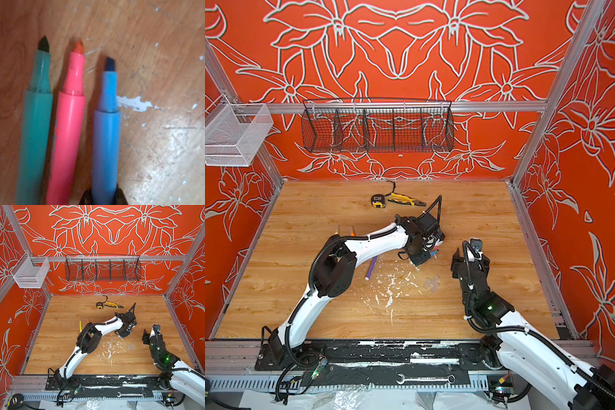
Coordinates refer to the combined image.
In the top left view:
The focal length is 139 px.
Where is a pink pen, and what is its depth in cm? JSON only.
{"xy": [67, 148], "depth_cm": 8.0}
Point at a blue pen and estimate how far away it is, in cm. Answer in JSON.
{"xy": [106, 148], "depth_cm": 7.7}
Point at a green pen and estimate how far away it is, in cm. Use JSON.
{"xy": [33, 148], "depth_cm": 8.0}
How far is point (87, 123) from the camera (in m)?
0.09
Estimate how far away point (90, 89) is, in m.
0.08
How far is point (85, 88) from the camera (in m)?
0.08
